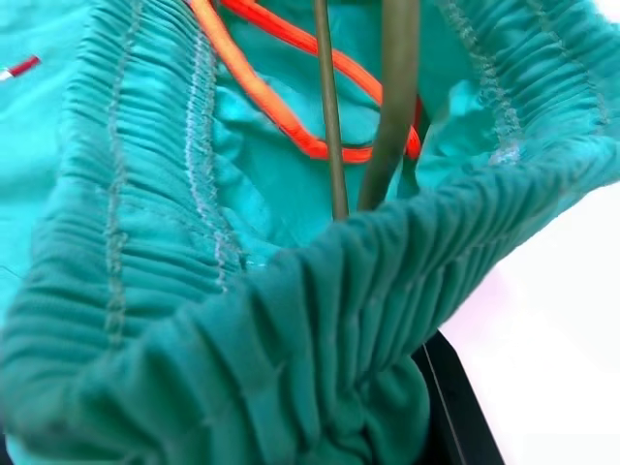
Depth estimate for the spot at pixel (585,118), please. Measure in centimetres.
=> 7.4 cm
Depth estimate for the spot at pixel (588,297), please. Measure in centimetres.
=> 18.9 cm
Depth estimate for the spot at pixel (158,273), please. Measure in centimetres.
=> 6.9 cm
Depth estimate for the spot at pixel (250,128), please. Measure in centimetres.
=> 10.8 cm
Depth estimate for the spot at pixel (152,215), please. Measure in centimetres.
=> 7.6 cm
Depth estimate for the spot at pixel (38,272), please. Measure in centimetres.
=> 7.2 cm
